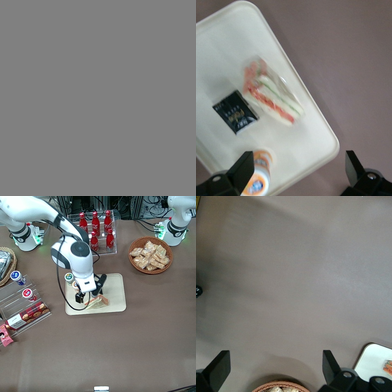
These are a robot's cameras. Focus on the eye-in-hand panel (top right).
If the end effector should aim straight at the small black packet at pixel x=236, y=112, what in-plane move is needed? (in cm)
left 13.6 cm, then up 0.6 cm
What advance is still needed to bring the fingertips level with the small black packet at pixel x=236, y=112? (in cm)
15.0 cm
